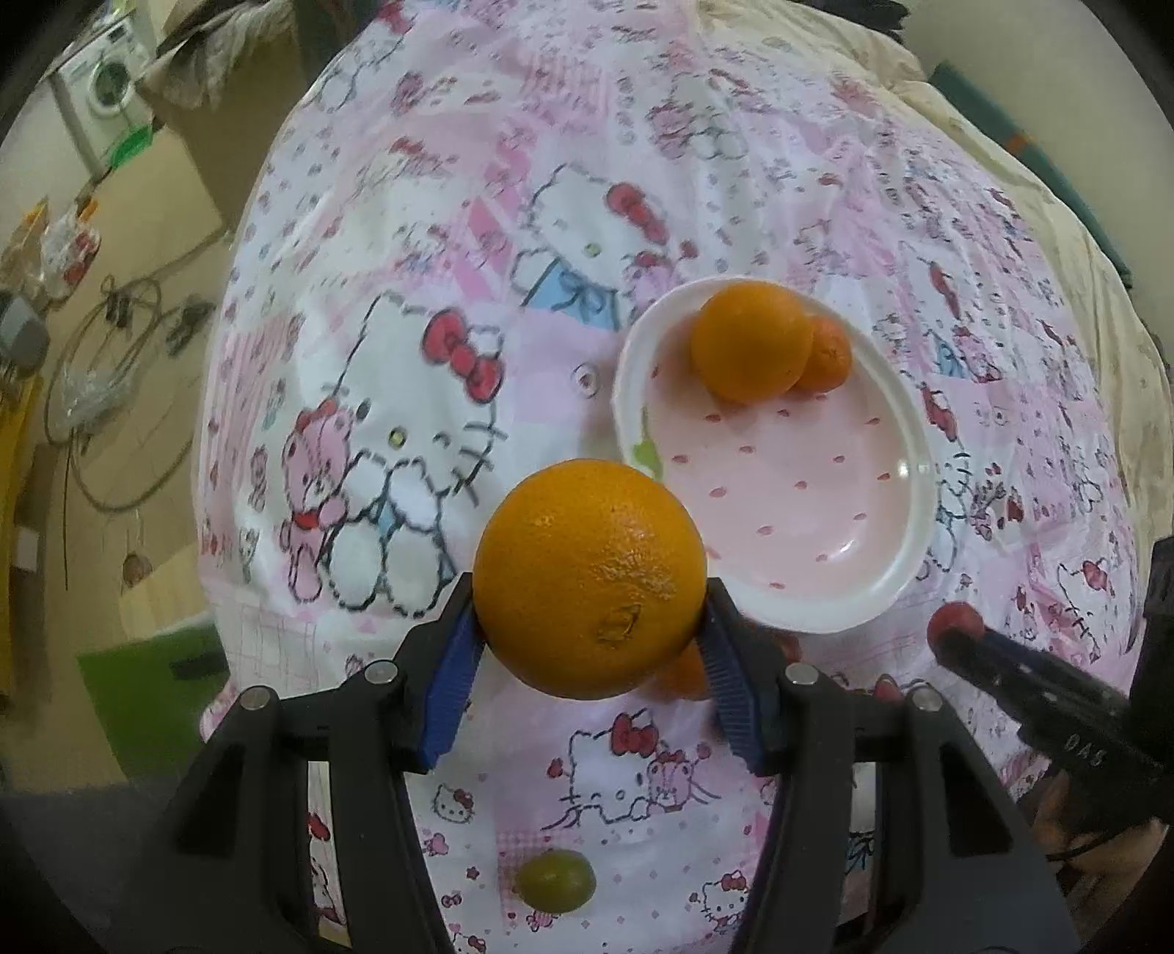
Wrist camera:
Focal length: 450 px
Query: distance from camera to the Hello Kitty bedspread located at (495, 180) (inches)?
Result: 8.8 inches
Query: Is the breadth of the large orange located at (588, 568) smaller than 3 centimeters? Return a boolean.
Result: false
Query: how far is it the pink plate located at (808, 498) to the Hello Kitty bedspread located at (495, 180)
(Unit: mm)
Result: 255 millimeters
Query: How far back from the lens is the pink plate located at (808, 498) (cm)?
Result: 22.4 centimeters
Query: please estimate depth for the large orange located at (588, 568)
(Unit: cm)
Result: 9.3 centimeters
